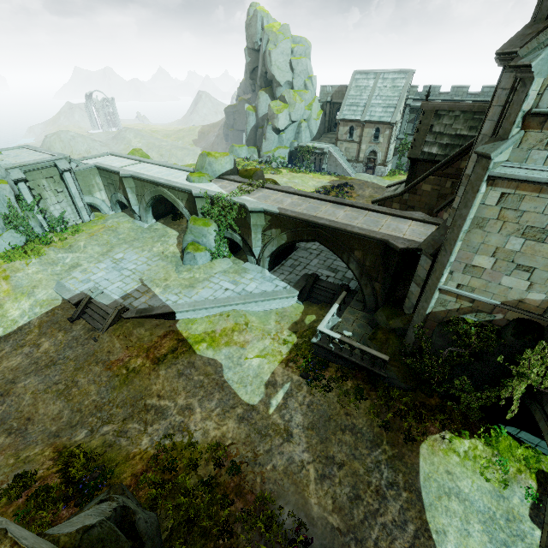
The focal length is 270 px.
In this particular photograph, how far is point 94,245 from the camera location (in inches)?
918

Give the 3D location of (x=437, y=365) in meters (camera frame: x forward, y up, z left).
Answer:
(12.14, -4.04, -7.27)

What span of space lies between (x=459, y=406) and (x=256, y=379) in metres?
9.35

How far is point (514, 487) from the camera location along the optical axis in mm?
10586

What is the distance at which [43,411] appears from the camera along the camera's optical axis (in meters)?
13.4

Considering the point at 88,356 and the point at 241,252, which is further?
the point at 241,252

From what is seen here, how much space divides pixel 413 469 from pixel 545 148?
12049 millimetres

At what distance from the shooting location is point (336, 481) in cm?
1091

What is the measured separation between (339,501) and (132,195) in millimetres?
26951

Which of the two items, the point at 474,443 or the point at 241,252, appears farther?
the point at 241,252

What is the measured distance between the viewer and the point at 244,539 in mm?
9586

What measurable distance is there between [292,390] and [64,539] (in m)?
9.69

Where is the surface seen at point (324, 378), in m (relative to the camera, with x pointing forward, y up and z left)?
(14.21, -5.40, -2.60)

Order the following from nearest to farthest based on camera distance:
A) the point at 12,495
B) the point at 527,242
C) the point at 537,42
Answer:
the point at 537,42 → the point at 527,242 → the point at 12,495

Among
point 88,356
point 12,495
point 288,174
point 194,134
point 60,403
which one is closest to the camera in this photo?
point 12,495

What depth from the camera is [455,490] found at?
10.5 meters

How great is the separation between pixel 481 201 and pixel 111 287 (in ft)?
69.0

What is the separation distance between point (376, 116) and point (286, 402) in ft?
136

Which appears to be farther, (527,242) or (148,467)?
(148,467)

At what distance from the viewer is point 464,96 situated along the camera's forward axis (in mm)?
39375

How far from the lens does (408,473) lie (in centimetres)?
1088

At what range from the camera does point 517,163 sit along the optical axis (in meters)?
8.30

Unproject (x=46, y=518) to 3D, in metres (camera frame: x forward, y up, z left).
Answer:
(9.15, -8.16, 7.59)
